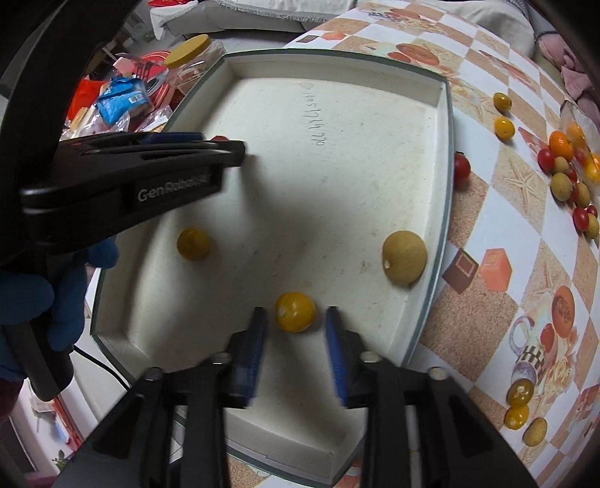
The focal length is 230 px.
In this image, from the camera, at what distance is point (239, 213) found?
0.151 meters

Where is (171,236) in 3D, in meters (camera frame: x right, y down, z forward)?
(-0.095, -0.015, 0.161)

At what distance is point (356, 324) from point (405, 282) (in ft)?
0.119

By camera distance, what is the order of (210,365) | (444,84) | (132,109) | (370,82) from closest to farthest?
(210,365), (444,84), (370,82), (132,109)

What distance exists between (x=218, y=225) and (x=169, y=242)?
0.047 m

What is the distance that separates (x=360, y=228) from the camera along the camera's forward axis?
0.437ft

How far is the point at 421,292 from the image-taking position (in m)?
0.103

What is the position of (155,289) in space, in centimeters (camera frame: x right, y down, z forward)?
(-11.0, 2.6, 15.6)

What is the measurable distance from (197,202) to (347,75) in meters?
0.167

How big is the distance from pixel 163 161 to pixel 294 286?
9.8cm

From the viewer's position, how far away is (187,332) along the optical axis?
5.67 inches

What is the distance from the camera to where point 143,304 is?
0.157m

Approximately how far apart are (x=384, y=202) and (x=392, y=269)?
0.046 metres

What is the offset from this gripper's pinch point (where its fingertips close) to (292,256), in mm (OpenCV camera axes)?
(-2, -36, 9)

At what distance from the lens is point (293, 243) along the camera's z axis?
0.457ft

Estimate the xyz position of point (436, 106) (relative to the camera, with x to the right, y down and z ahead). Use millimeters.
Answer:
(121, -127, 137)

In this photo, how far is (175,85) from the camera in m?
0.333

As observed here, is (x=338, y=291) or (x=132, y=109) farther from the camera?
(x=132, y=109)

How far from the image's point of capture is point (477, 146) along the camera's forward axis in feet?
0.418

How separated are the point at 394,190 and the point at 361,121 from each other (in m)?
0.062

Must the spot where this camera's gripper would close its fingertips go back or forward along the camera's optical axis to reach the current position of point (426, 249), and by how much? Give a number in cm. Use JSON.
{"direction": "back", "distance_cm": 2.3}

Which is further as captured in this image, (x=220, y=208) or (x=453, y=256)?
(x=220, y=208)

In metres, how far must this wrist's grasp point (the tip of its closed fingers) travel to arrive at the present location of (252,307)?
0.029

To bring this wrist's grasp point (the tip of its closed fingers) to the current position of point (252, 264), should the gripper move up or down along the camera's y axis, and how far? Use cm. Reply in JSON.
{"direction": "up", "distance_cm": 3.1}

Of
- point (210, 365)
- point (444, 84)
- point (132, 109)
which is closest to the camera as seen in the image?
point (210, 365)

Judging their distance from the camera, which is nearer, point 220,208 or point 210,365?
point 210,365

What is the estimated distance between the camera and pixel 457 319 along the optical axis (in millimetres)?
114
